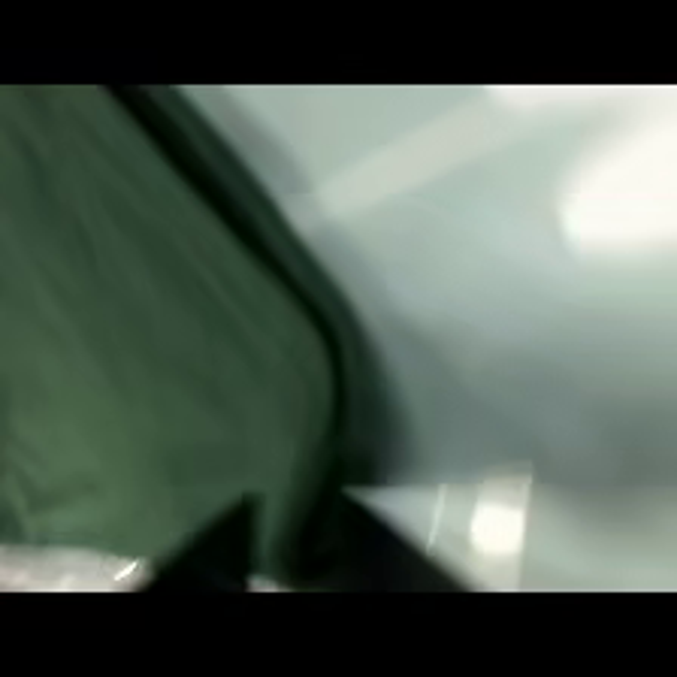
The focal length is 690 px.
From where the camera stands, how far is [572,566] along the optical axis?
171 mm

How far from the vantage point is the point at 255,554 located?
0.163 metres

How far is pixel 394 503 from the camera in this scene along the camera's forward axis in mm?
190

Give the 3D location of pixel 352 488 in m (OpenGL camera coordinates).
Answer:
(0.016, -0.031, -0.190)

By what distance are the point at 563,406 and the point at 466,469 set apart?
0.035 m

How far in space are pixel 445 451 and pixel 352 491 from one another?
34mm

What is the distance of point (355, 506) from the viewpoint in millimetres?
179

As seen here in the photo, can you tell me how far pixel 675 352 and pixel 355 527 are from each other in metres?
0.079

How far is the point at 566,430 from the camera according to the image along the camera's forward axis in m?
0.143

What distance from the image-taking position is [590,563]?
0.166 metres

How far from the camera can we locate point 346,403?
0.550ft

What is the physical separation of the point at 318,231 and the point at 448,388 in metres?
0.045

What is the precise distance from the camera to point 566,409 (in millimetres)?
140

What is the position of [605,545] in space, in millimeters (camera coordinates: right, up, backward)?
(72, -39, -160)

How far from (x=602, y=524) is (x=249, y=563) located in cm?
8.0

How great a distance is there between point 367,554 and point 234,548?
1.14 inches

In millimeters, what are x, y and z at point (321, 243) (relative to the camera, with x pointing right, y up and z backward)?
(6, 27, -142)

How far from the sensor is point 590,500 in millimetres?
153
